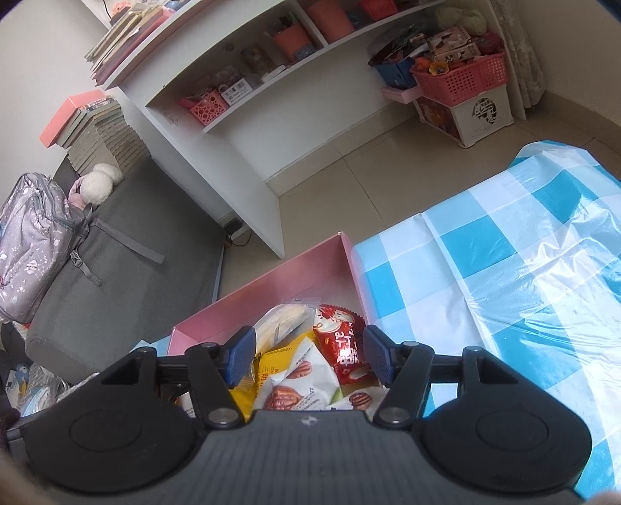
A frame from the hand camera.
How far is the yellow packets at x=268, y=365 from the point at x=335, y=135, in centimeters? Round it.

107 centimeters

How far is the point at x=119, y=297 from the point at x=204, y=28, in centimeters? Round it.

66 centimeters

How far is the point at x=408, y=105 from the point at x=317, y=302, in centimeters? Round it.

109 centimeters

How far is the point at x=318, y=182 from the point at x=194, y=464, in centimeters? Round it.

114 centimeters

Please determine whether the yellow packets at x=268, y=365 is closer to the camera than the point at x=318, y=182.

Yes

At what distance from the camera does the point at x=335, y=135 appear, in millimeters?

Around 1089 millimeters.

